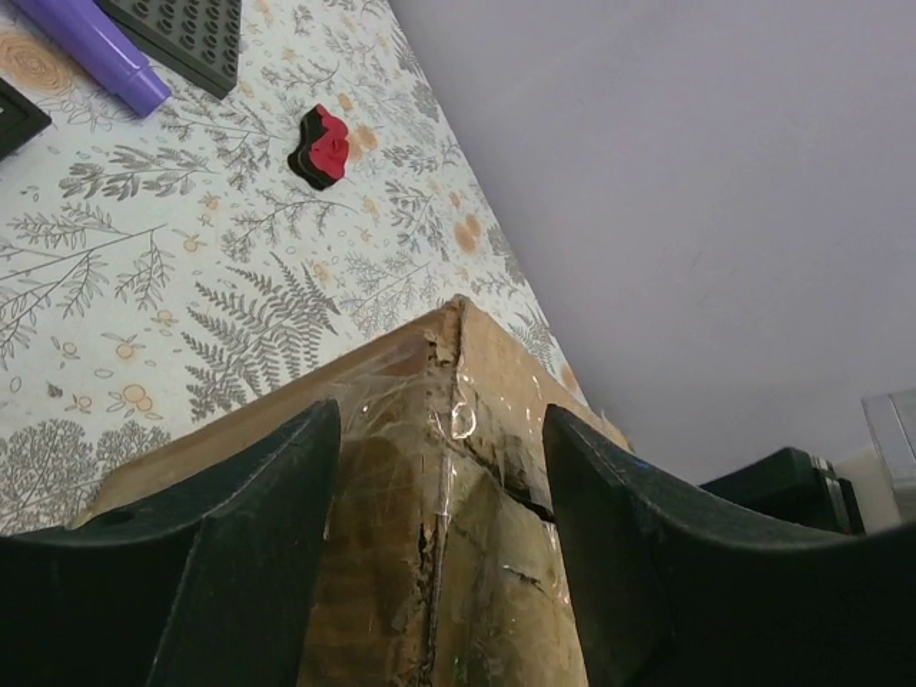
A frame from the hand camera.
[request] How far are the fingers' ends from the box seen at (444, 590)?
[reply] 4.7 centimeters
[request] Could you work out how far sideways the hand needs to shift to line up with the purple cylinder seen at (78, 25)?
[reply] 21.2 centimeters left
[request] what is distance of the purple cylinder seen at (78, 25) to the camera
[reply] 31.8 centimeters
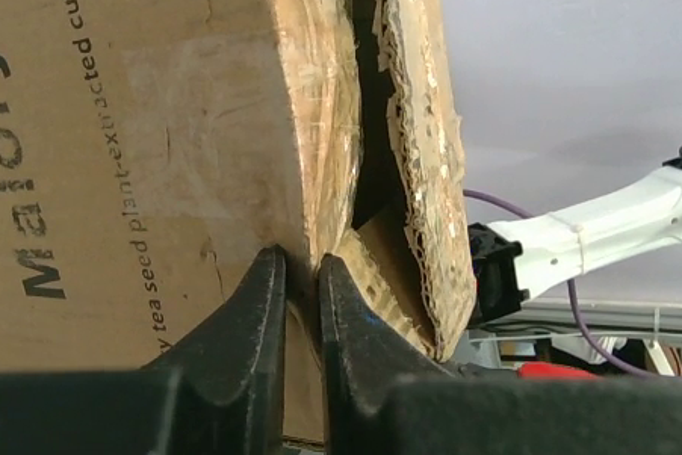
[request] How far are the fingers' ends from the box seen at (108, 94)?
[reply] 6.4 centimeters
